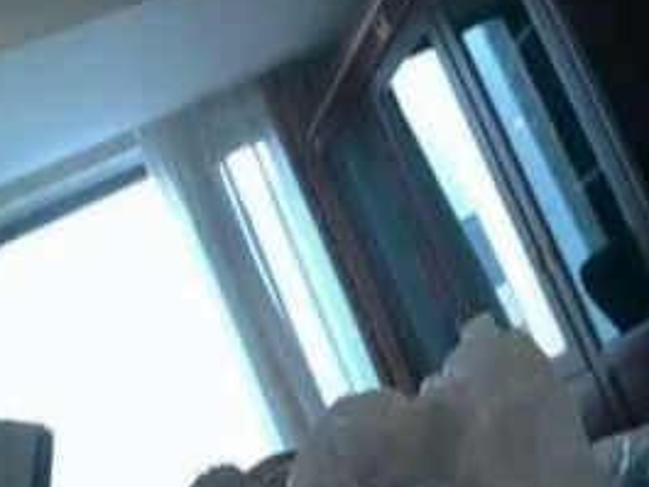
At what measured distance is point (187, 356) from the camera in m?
3.179

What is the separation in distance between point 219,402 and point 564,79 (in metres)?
1.623

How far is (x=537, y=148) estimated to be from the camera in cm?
262.4

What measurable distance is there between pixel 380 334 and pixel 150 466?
1.053 m

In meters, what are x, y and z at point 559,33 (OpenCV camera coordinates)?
(0.690, -0.462, 2.358)

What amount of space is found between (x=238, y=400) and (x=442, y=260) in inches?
35.89

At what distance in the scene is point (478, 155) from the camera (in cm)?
282.6

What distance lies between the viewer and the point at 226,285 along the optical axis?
10.333 ft

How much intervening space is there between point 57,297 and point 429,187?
1476 millimetres

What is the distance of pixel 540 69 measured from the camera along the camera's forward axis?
253.0cm

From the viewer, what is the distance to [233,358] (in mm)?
3189

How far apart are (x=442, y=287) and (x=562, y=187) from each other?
693 millimetres

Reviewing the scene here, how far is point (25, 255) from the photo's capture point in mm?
3053

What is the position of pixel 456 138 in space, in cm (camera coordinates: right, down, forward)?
(48.2, -28.6, 291.3)

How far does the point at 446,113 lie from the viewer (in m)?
2.923

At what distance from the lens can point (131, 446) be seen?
9.944 ft

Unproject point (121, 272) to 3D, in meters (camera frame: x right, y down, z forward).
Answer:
(-0.803, 0.088, 3.142)
